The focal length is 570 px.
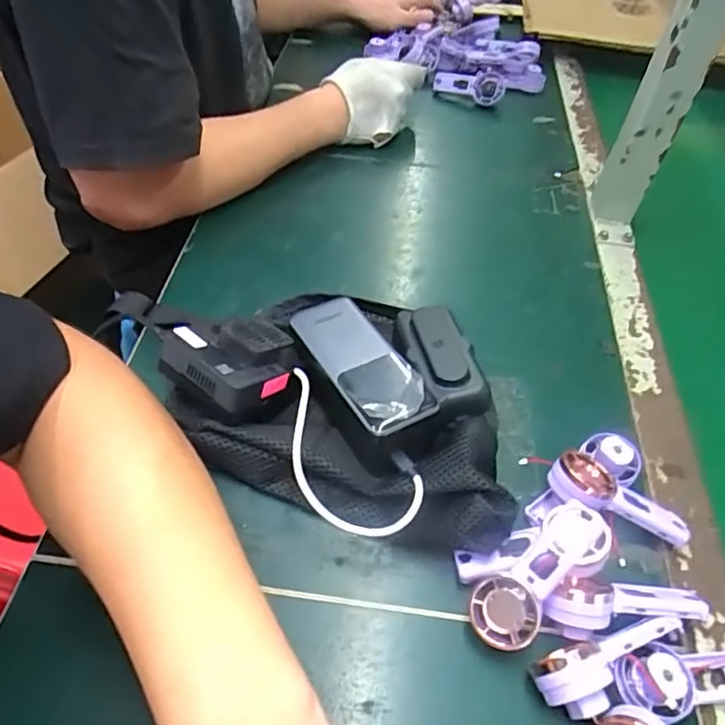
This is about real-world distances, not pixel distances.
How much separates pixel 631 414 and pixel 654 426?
18 mm

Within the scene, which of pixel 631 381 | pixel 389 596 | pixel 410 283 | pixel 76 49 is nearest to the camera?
pixel 389 596

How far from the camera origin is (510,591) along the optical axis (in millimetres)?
326

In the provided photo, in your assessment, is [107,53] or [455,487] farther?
[107,53]

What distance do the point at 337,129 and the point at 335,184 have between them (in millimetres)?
61

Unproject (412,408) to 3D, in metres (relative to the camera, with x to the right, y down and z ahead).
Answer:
(0.032, 0.029, 0.360)

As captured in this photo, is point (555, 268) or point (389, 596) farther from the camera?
point (555, 268)

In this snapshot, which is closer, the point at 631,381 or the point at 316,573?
the point at 316,573

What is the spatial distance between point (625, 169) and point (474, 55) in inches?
12.73

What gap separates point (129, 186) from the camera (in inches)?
18.70

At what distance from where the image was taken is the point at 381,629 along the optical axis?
0.340m

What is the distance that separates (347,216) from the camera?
1.865ft

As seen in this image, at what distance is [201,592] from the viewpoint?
0.812ft

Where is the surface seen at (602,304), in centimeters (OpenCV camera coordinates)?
(21.9, -5.3, 52.0)

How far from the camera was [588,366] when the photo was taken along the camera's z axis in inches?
19.01

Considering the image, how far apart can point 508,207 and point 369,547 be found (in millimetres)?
397

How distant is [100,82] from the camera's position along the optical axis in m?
0.409

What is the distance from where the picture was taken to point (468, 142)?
2.258 feet

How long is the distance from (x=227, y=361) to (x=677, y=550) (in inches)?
12.88

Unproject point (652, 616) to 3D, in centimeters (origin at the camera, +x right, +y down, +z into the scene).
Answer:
(16.7, 14.7, 32.8)

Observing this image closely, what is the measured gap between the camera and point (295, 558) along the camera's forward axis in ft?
1.199

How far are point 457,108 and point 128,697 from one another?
719mm

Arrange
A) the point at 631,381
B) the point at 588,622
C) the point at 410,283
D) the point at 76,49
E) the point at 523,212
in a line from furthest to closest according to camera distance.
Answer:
the point at 523,212 → the point at 410,283 → the point at 631,381 → the point at 76,49 → the point at 588,622
